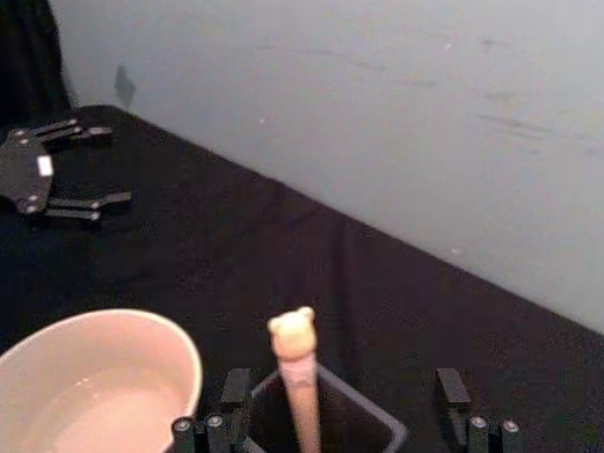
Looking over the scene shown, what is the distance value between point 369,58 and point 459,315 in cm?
26.3

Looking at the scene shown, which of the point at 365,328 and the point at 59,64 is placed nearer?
the point at 365,328

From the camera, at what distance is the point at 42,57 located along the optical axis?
2.900 feet

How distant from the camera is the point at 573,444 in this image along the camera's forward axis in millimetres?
309

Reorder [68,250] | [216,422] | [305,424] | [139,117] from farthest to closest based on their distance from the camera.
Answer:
1. [139,117]
2. [68,250]
3. [305,424]
4. [216,422]

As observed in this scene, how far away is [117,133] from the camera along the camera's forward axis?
29.44 inches

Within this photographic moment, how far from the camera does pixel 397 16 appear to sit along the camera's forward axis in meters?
0.412

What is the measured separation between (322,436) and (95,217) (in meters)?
0.234

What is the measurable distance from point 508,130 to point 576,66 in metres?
0.071

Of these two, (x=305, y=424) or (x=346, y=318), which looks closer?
(x=305, y=424)

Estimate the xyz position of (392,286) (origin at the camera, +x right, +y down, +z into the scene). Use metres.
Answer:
(0.089, 0.059, 0.444)

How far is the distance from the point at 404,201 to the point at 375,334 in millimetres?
165

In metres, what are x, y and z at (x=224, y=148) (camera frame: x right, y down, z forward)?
(-0.113, -0.114, 0.678)

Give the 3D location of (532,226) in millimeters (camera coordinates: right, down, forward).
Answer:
(211, 0, 407)

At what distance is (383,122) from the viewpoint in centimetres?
47.2

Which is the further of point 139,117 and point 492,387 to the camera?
point 139,117

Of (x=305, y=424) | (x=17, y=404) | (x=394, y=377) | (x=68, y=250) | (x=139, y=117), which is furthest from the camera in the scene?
(x=139, y=117)

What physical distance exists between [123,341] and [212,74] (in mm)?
415

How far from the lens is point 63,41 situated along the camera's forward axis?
88.1cm

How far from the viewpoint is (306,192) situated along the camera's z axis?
23.52 inches

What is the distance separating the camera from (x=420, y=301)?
0.427 metres

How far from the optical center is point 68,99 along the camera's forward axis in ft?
3.179

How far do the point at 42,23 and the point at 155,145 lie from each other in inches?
14.92
